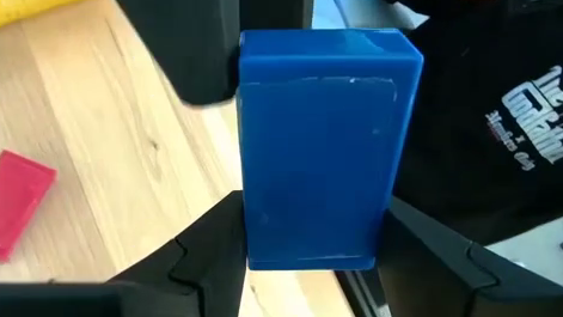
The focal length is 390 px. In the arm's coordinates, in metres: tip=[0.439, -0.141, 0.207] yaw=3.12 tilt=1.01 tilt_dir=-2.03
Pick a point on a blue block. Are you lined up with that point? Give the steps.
Blue block: pixel (328, 146)
Where the gripper would land, going straight down: (308, 209)
Offset right in the image ≈ -0.018 m (as if seen from straight overhead; perspective puts the point's pixel right of the landing spot)
Offset up in the image ≈ 0.001 m
Image right, in the arm's axes = (cos(yaw), sin(yaw)) = (cos(3.12), sin(3.12)) = (-1.000, 0.022)
Image up, in the arm's axes = (-sin(yaw), cos(yaw)) = (-0.022, -1.000)
Move = offset right * image right + offset up * image up = -0.018 * (-1.000, 0.022) + 0.001 * (-0.022, -1.000) = (0.018, -0.001) m
Goal = tip + move = (0.439, -0.141) + (0.018, -0.001) = (0.457, -0.142) m
Distance to move = sqrt(0.018^2 + (-0.001)^2) = 0.018 m
Lined up (within 0.02 m)? 0.018 < 0.02, so yes
